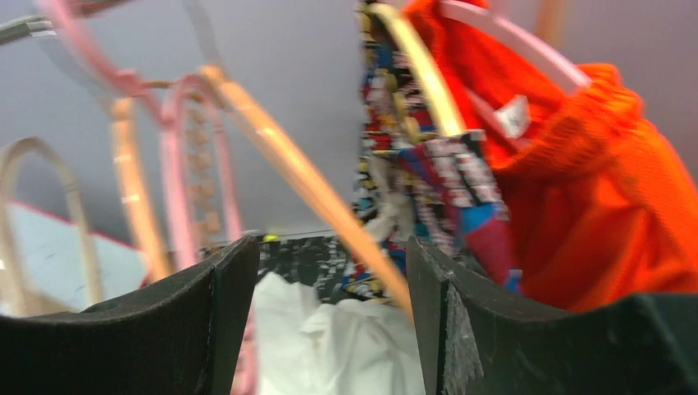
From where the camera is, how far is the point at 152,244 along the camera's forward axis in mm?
220

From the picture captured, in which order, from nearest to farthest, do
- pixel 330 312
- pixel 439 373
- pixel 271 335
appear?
pixel 439 373, pixel 330 312, pixel 271 335

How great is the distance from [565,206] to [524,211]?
70mm

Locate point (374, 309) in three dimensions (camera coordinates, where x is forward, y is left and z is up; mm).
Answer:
(566, -39, -171)

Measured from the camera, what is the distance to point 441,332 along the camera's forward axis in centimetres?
9.3

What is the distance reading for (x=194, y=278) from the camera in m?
0.09

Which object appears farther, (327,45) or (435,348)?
(327,45)

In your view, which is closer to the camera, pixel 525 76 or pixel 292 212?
pixel 525 76

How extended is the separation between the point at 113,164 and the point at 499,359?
799 mm

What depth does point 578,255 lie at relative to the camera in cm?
25.0

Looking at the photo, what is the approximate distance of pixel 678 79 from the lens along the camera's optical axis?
436 mm

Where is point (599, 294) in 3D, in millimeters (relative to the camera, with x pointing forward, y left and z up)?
(234, -165, -62)

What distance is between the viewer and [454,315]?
0.08 meters

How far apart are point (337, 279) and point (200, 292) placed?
617mm

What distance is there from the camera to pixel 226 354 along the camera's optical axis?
10.6 cm

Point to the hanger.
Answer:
(288, 156)

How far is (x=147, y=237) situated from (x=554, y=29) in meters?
0.36

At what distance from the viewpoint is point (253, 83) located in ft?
1.80
